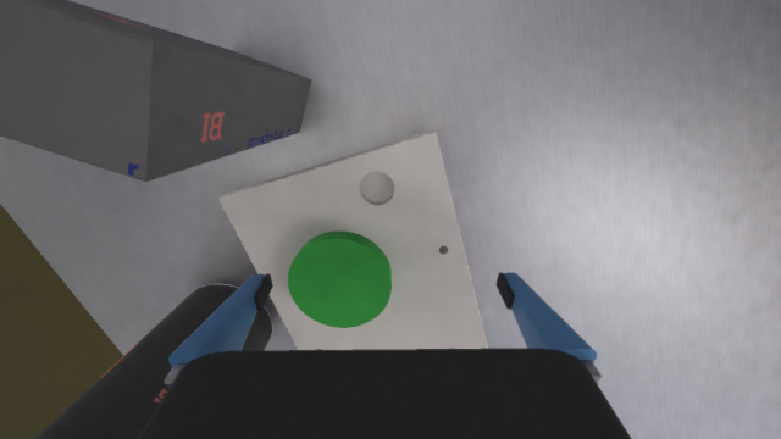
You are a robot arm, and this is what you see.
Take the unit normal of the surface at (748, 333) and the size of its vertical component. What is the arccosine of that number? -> 0°
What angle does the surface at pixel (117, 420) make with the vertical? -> 0°
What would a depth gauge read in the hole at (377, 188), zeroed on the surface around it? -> 0.2 in
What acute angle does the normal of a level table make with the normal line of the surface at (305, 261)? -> 0°
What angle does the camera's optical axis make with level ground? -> 69°
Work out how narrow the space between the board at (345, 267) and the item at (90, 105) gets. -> 0.7 in
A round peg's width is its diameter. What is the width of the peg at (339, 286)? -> 2.1 in
